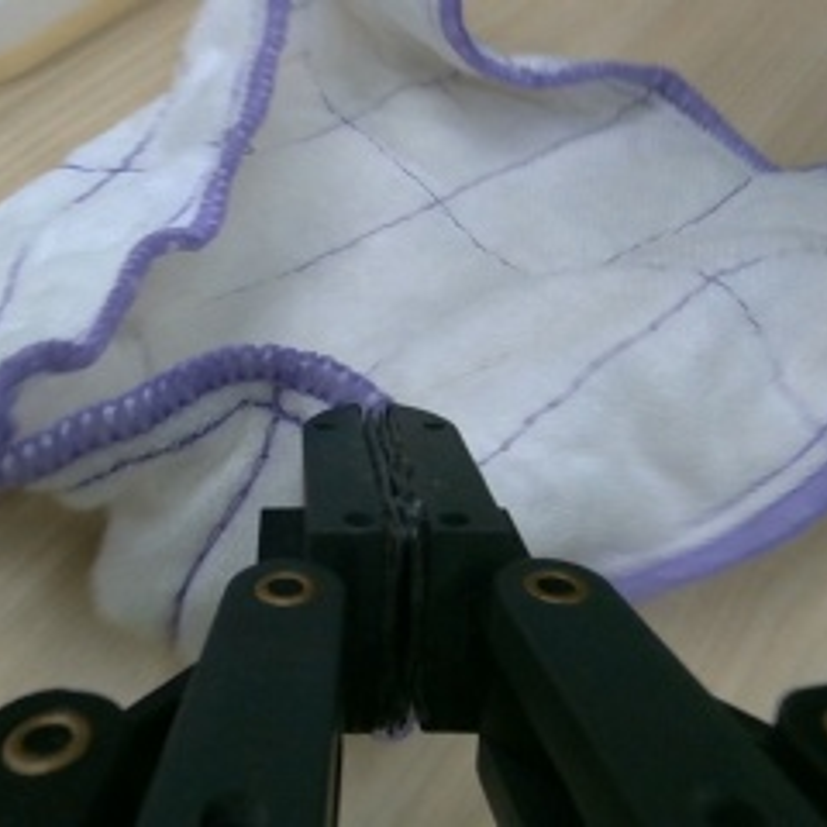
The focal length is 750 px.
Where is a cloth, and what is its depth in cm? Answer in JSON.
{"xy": [453, 229], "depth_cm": 19.7}
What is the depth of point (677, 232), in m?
0.19
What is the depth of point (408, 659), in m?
0.08
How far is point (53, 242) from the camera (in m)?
0.18
